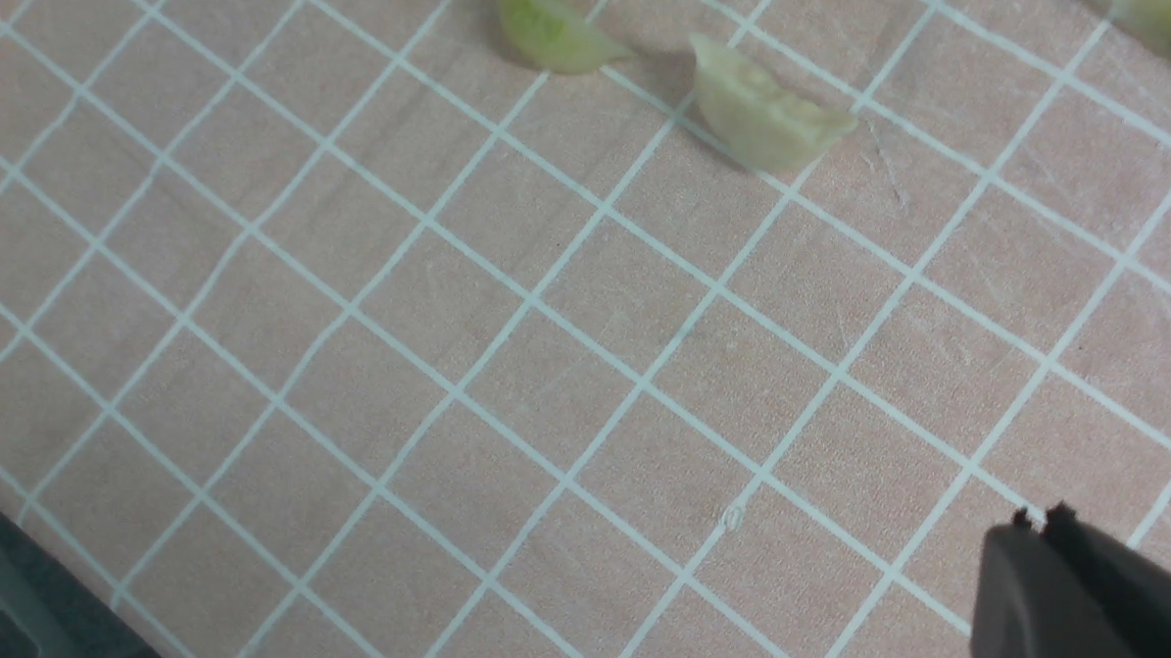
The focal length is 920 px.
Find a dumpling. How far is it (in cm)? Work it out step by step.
Position in the image: (778, 131)
Opposite edges: (734, 153), (774, 80)
Size in the image = √((774 - 734)² + (153 - 80)²) = 83 px
Physical size ≈ 2.8 cm
Depth = focal length · physical size / size in the image = 920 · 2.8 / 83 = 31.0 cm
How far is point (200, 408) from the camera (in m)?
0.32
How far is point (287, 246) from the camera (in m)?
0.33
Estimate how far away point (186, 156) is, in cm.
34.3
